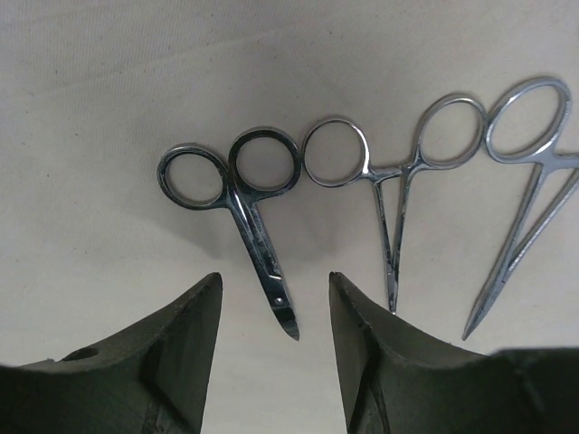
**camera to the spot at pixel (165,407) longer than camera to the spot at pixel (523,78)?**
no

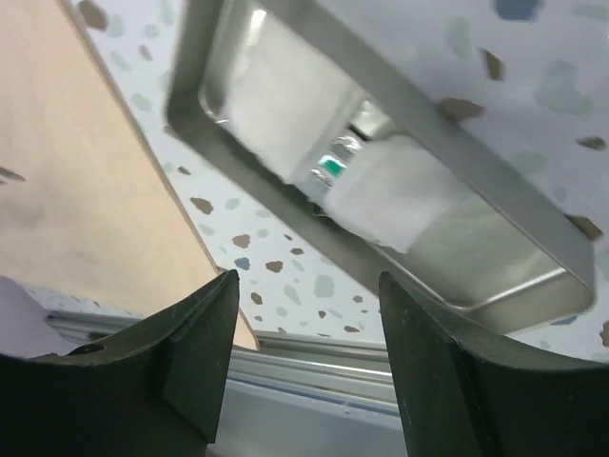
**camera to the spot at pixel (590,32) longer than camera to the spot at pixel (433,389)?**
yes

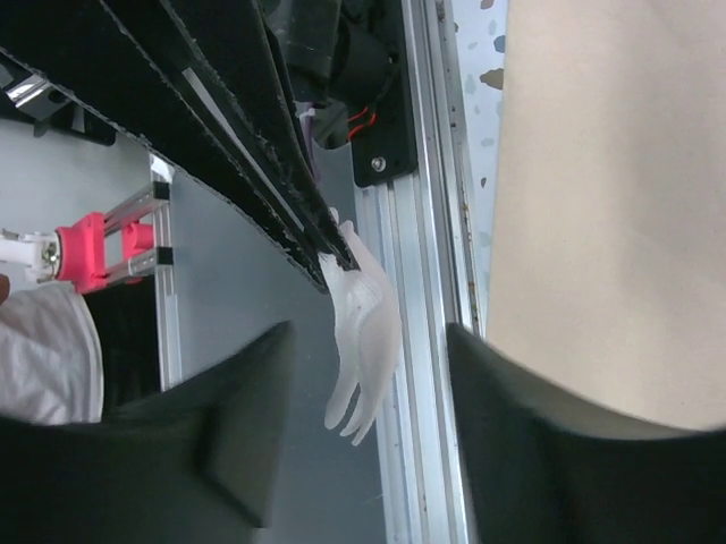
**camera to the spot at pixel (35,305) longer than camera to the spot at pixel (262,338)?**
yes

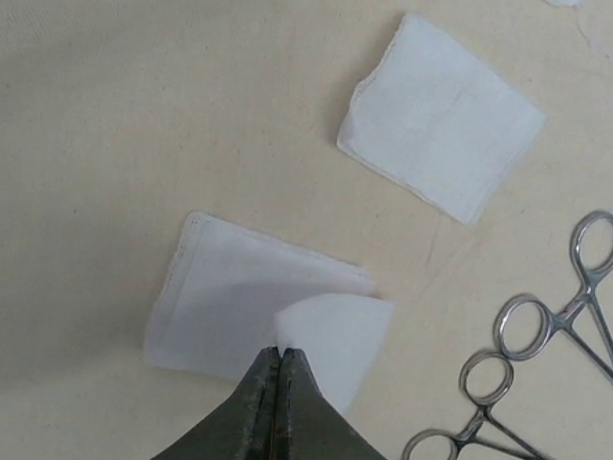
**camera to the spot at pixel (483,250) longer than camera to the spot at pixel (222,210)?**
yes

